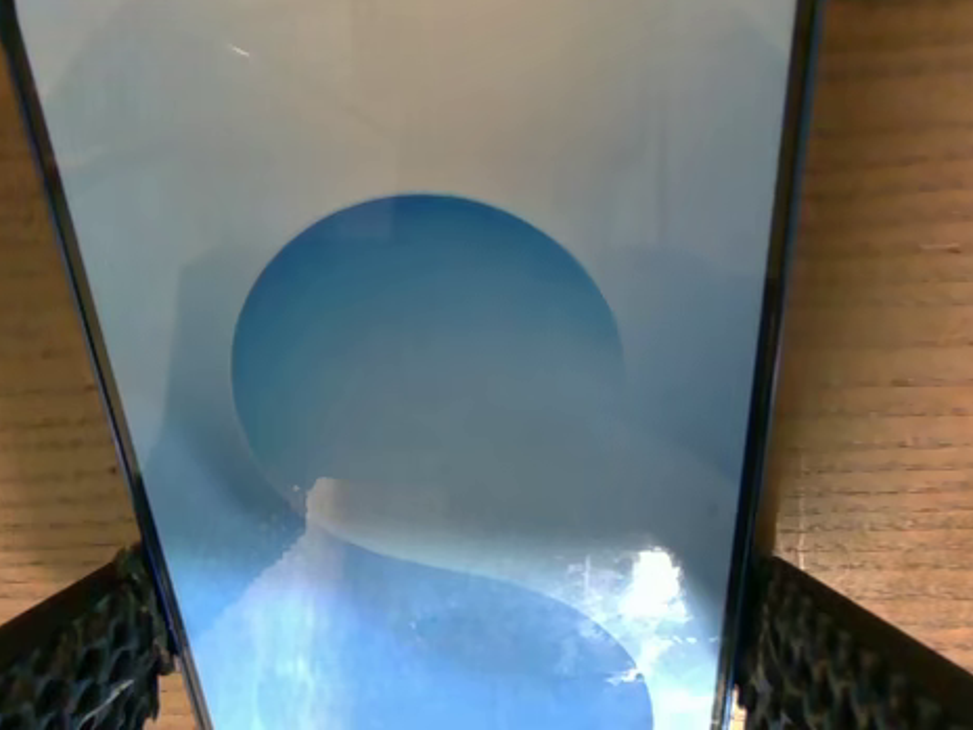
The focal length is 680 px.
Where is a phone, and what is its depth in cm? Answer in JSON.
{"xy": [419, 187], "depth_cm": 7.0}
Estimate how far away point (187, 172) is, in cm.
7.1
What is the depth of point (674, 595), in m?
0.089
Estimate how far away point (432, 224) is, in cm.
7.1
